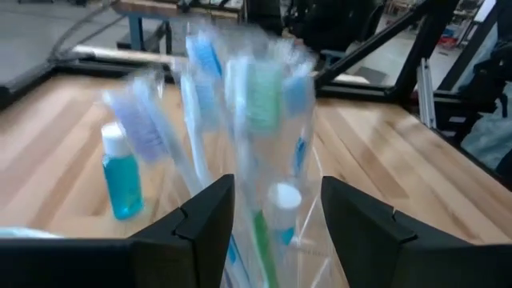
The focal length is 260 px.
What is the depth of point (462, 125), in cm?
66.6
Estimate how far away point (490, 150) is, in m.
1.963
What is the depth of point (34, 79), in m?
0.418
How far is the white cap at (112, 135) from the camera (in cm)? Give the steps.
True size ≈ 2.8 cm
Edges: (108, 123), (119, 156)
Size in the image = √((119 - 108)² + (156 - 123)²) = 35 px
Depth = focal length × true size / size in the image = 260 × 2.8 / 35 = 20.8 cm
